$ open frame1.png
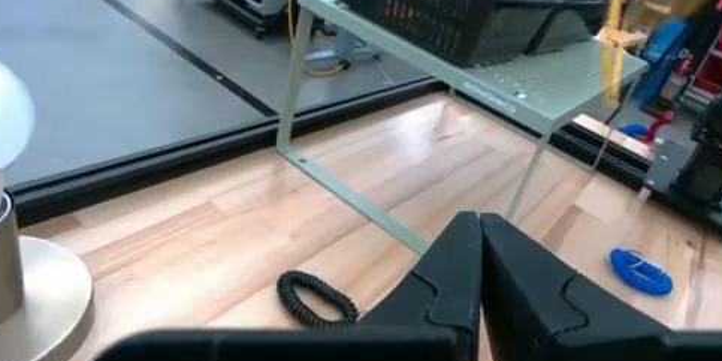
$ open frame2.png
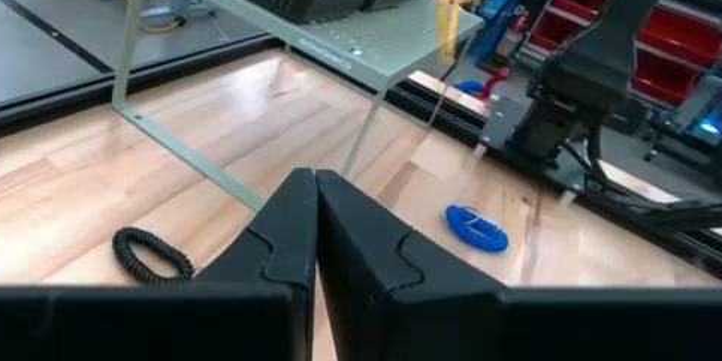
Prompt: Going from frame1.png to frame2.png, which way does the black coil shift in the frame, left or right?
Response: left

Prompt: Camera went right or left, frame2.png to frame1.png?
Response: left

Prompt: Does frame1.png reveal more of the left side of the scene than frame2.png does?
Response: yes

